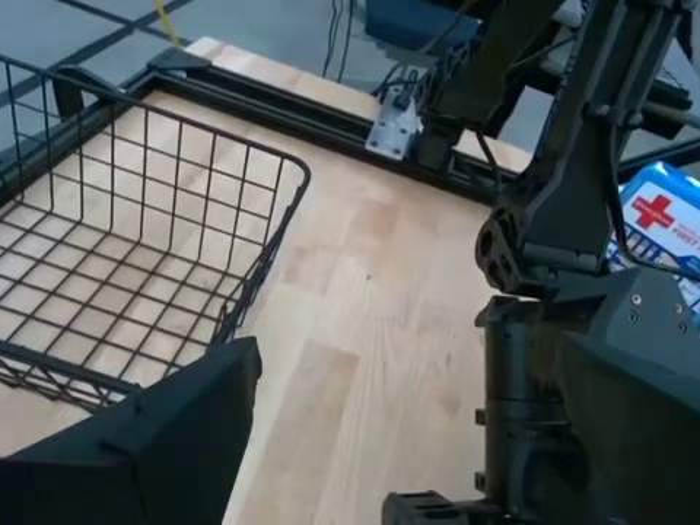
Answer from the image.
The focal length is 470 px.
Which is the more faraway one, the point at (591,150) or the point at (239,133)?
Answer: The point at (239,133).
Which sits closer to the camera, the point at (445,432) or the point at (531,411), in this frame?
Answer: The point at (531,411).
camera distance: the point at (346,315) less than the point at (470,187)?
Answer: Yes.
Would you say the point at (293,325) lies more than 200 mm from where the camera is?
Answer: Yes.
